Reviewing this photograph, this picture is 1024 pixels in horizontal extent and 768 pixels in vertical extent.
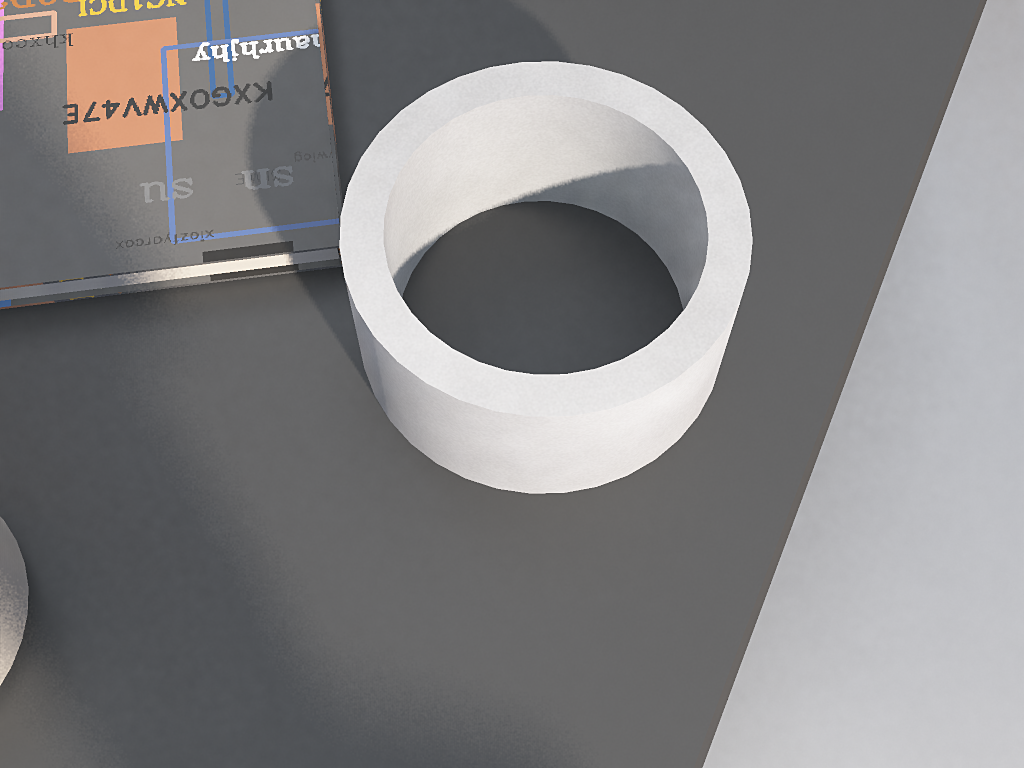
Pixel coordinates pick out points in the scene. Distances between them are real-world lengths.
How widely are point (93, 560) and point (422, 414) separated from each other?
90 millimetres

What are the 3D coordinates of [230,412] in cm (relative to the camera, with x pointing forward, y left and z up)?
(35.8, 7.2, -0.7)

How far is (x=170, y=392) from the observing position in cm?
36.1

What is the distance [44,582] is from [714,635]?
16.3 cm

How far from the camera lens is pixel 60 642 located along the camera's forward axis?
0.333 m

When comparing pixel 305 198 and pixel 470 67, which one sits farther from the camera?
pixel 470 67

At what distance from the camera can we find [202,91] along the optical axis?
38.6 centimetres

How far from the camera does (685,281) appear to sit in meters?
0.363

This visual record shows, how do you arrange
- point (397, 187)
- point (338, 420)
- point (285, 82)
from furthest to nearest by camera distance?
point (285, 82) > point (338, 420) > point (397, 187)

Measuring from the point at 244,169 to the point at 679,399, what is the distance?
5.38 inches

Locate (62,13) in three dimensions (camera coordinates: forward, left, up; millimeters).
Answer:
(398, 128, 106)

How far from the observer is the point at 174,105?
15.14 inches

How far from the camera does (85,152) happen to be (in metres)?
0.378

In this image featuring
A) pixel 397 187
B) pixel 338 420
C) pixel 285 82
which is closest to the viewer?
pixel 397 187

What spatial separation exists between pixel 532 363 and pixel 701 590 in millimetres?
73

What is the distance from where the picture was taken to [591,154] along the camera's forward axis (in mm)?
361

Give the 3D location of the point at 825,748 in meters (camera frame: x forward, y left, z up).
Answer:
(0.932, -0.210, -0.244)

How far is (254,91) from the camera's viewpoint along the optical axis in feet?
1.268

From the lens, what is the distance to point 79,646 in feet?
1.091

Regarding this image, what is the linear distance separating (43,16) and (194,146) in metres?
0.065

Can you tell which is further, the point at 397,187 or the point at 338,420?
the point at 338,420

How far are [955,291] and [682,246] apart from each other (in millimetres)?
783
